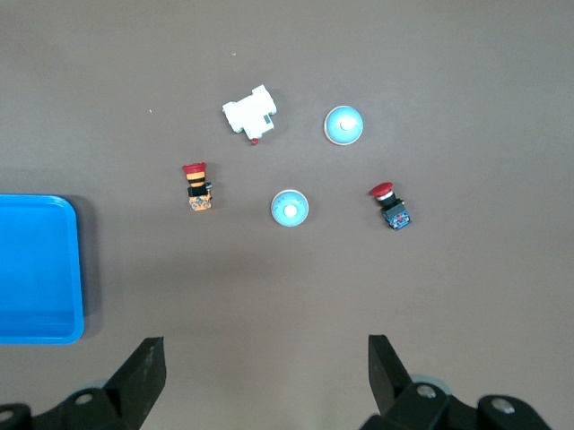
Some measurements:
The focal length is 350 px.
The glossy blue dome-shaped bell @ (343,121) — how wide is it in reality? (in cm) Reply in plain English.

About 6.0 cm across.

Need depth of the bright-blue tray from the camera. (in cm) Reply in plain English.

Roughly 61.5 cm.

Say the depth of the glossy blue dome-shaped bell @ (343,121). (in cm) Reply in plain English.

Roughly 54.6 cm.

